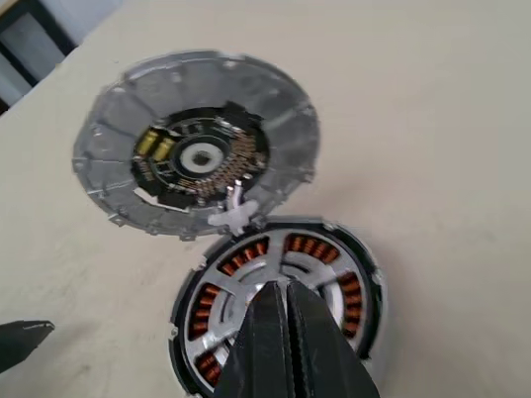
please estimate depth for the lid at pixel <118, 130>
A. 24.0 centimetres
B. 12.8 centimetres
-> B.
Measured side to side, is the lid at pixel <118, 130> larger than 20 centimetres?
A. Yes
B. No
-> B.
